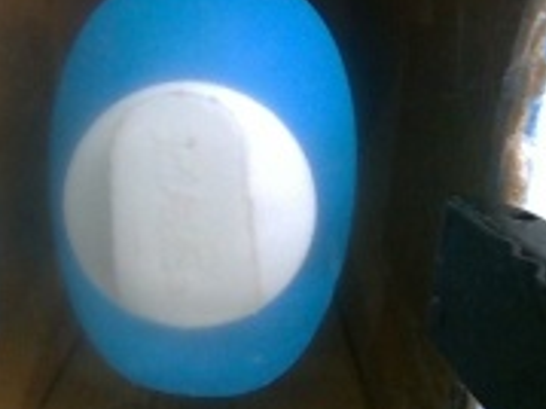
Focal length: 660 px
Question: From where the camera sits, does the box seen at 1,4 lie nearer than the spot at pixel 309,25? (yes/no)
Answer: no

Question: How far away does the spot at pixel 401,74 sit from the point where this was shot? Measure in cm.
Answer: ~17.8 cm

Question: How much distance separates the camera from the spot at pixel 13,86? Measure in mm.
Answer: ~139 mm

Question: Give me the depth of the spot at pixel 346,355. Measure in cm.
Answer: ~20.1 cm

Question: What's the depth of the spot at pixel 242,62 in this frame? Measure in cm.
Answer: ~9.6 cm

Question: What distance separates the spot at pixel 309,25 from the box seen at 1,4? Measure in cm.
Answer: ~6.8 cm

